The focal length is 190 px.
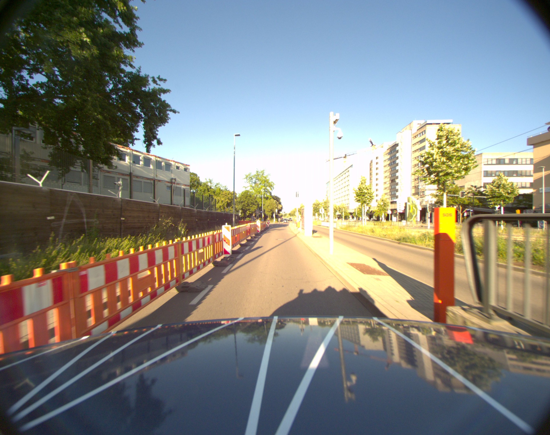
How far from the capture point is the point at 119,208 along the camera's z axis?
25.5 ft

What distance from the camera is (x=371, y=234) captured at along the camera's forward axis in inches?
584

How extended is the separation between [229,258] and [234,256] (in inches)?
59.6

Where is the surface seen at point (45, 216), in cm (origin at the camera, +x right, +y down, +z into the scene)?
(-632, -8, 530)

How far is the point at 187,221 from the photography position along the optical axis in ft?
44.3

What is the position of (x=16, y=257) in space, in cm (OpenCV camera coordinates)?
(-627, 90, 466)

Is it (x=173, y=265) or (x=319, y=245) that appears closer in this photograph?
(x=173, y=265)

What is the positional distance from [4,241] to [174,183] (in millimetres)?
21928

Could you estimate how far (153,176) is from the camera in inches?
879

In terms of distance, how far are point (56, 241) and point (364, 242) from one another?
1352 centimetres

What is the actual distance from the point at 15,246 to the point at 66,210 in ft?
4.98

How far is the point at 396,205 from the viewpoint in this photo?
6539 centimetres

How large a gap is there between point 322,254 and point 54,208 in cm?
861

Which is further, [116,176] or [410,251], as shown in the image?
[116,176]

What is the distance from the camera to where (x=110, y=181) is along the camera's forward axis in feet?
61.7

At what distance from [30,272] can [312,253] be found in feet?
26.0

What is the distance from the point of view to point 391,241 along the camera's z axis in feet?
36.8

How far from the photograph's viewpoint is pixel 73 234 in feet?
19.8

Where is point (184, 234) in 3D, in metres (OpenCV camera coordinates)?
(-5.52, 0.89, 11.63)

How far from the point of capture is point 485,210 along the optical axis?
167 feet

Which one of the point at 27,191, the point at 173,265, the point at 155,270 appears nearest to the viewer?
the point at 155,270

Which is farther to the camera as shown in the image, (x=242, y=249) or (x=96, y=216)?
(x=242, y=249)

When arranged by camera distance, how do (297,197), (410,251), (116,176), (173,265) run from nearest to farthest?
(173,265) < (410,251) < (116,176) < (297,197)
